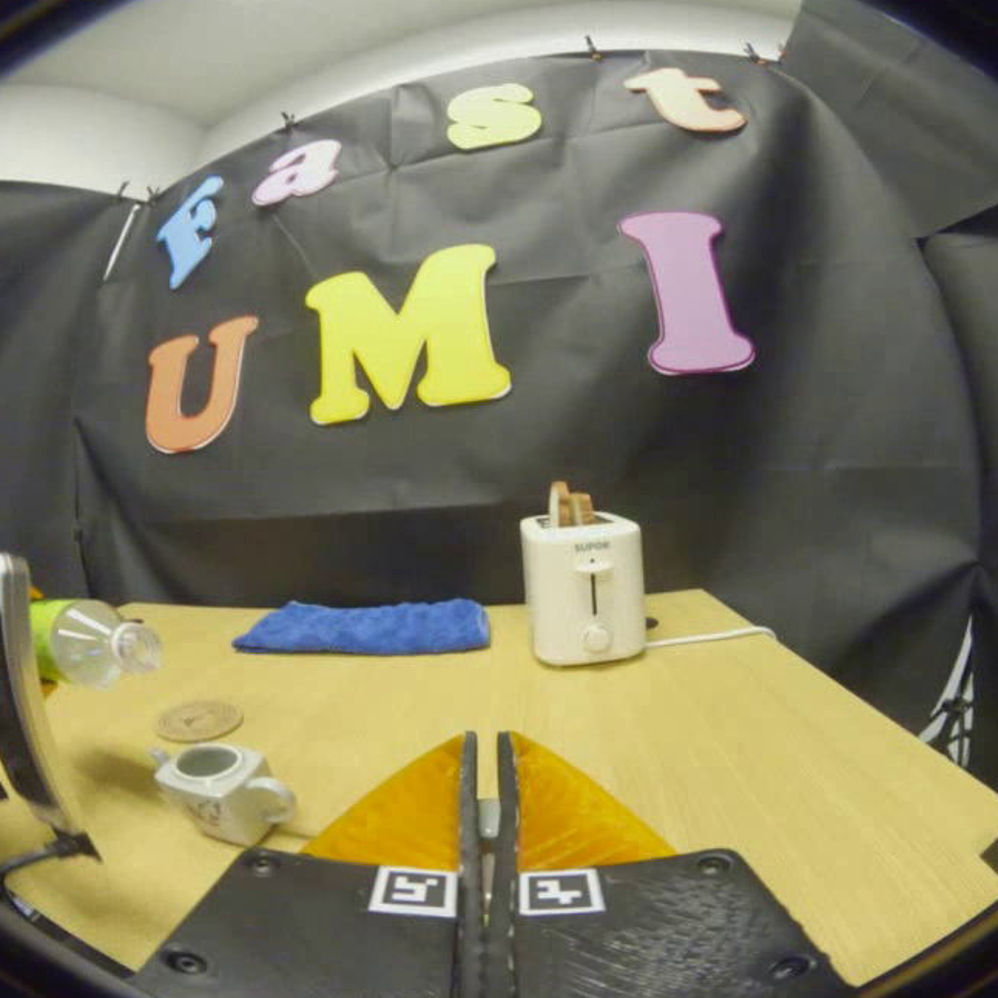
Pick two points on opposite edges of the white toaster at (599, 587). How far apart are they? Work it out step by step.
Actual size ≈ 12.5 cm
Endpoints: (525, 592), (642, 585)
Size in pixels = √((642 - 525)² + (592 - 585)²) = 117 px
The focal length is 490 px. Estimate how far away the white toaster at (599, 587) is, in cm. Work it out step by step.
Distance = focal length × actual size / size in pixels = 490 × 12.5 / 117 = 52.4 cm
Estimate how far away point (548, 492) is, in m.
0.728
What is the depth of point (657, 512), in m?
0.704
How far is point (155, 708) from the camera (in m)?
0.395
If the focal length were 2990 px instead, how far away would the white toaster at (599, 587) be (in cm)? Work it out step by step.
Distance = focal length × actual size / size in pixels = 2990 × 12.5 / 117 = 319.4 cm
